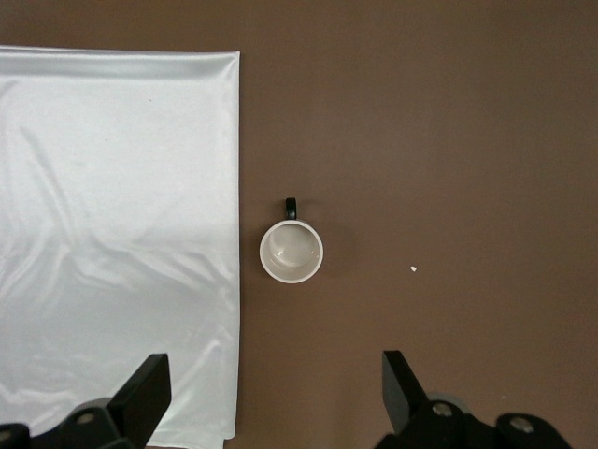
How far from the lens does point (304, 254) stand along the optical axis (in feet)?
2.05

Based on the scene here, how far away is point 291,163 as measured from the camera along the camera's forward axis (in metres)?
0.61

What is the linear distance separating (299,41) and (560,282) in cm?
60.6

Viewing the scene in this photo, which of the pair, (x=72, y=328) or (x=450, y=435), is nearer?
(x=450, y=435)

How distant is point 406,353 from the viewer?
64.5 centimetres

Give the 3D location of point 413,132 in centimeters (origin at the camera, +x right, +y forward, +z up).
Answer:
(18.6, 59.9, 15.5)

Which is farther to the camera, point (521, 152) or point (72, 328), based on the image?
point (72, 328)

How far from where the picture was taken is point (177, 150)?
60.6 centimetres

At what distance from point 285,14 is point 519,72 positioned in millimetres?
393

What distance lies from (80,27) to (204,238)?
1.306ft

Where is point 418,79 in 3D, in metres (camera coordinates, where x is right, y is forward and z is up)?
(0.191, 0.589, 0.239)

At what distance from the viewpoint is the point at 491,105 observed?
1.941 feet

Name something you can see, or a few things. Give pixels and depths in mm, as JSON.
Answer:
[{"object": "mug", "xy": [291, 253], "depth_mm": 625}]

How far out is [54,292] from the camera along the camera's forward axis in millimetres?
635

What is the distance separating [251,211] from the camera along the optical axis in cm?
62.0

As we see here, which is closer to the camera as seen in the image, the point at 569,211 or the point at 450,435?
the point at 450,435

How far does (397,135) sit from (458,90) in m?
0.12

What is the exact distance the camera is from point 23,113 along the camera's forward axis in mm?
600
